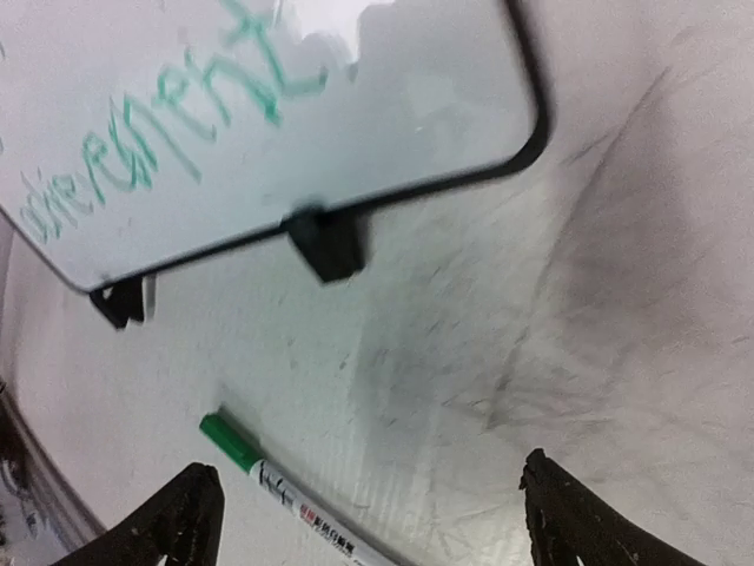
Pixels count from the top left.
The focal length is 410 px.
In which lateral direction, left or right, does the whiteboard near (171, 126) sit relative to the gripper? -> left
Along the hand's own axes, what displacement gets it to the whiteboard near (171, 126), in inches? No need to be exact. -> 3 in to the left, then 3 in up, then 3 in forward
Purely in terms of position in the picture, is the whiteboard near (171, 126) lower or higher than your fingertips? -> higher
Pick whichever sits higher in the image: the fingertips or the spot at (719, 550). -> the fingertips
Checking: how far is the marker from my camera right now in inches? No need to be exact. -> 6 in
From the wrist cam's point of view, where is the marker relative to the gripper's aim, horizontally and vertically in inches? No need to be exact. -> 0 in to the left, then 3 in down
